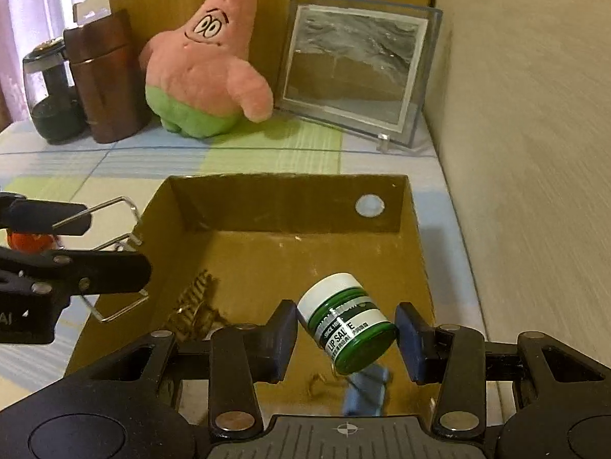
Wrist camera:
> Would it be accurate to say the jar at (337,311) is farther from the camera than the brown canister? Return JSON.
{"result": "no"}
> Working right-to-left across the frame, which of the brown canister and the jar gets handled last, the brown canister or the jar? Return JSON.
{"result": "the brown canister"}
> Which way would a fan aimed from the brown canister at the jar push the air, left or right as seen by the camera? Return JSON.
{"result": "right"}
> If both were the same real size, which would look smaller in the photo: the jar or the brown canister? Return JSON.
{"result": "the brown canister"}
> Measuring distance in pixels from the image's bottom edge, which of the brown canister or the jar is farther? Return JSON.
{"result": "the brown canister"}
